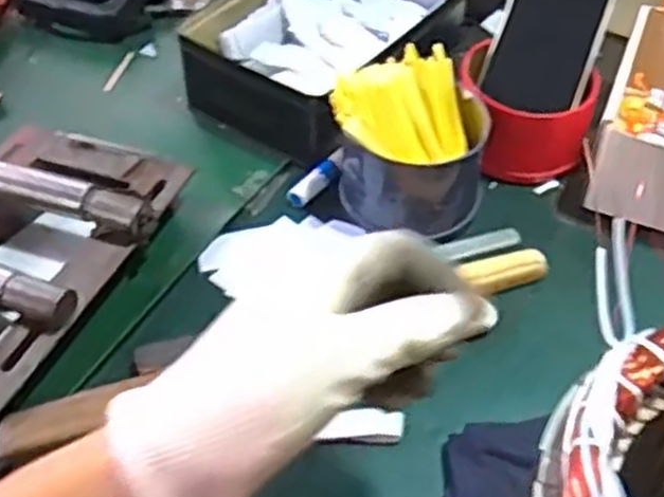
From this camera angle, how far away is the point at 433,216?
551mm

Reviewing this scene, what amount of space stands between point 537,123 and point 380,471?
0.877 feet

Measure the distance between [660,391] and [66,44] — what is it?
60.2cm

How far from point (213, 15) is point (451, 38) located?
0.198 metres

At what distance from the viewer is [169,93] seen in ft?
2.301

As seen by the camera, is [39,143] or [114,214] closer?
[114,214]

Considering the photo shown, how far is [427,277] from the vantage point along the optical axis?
1.170 ft

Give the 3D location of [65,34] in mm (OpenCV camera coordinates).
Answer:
(-226, -187, 753)

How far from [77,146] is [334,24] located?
9.36 inches

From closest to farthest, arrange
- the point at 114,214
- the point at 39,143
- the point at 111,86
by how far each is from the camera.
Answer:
1. the point at 114,214
2. the point at 39,143
3. the point at 111,86

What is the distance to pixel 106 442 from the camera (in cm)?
30.6

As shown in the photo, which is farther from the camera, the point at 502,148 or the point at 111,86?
the point at 111,86

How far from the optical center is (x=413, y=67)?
0.569 metres

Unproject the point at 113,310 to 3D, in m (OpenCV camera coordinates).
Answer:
(-0.132, 0.037, 0.548)

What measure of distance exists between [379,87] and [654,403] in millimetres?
307

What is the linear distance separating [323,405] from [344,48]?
451 millimetres

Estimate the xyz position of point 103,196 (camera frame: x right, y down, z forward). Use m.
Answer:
(-0.140, -0.034, 0.548)

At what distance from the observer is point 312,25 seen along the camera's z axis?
2.308 ft

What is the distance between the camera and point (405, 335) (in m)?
0.319

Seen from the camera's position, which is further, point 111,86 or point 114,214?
point 111,86

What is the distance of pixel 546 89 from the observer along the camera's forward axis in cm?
71.9

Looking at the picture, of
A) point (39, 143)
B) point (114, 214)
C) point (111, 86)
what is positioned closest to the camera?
point (114, 214)

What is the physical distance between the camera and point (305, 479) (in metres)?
0.463
